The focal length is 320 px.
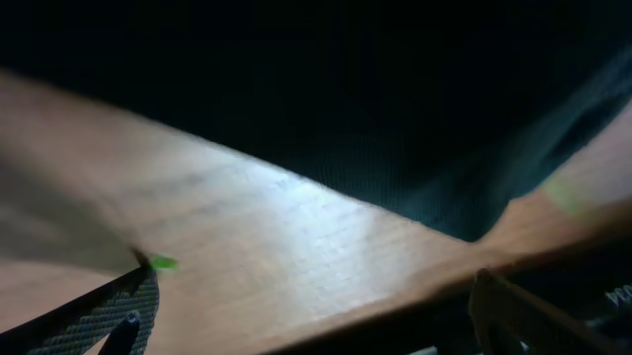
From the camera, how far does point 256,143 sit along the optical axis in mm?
70

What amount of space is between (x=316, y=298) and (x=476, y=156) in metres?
0.088

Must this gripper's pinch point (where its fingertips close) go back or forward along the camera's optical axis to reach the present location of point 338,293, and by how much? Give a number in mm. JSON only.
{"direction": "forward", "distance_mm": 38}

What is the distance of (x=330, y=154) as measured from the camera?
0.238ft

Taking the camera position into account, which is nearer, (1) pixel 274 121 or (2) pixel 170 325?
(1) pixel 274 121

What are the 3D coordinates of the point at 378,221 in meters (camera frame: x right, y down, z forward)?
(0.021, 0.015, 0.104)

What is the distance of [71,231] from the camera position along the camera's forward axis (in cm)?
7.9

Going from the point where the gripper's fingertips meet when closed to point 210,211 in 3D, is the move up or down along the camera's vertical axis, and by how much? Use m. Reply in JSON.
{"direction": "up", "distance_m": 0.025}

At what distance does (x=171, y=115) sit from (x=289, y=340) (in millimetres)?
132

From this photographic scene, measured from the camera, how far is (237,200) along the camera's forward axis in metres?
0.084

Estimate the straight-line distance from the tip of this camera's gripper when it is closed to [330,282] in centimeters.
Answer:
3.2

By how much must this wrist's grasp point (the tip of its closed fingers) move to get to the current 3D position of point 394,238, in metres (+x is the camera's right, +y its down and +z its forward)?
(0.029, -0.013, 0.019)

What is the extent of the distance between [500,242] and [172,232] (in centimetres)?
12.7

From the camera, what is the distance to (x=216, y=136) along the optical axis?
68 mm

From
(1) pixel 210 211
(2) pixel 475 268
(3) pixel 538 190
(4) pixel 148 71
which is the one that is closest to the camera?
(4) pixel 148 71

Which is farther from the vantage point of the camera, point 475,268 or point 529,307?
point 475,268

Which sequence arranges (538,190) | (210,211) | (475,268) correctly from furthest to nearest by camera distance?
(475,268), (538,190), (210,211)

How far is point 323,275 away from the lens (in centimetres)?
12.0

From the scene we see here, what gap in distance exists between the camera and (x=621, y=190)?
127 mm

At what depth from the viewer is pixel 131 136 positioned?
6.5 cm

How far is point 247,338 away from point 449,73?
135 mm

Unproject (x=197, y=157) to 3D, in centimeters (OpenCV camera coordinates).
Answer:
(-2.6, -0.4, 7.2)

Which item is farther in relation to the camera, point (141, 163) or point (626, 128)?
point (626, 128)

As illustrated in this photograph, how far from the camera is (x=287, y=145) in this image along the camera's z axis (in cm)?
7.1

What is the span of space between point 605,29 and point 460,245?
0.281 feet

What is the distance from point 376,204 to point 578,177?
0.277ft

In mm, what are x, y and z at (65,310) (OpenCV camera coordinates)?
(-53, 29, 68)
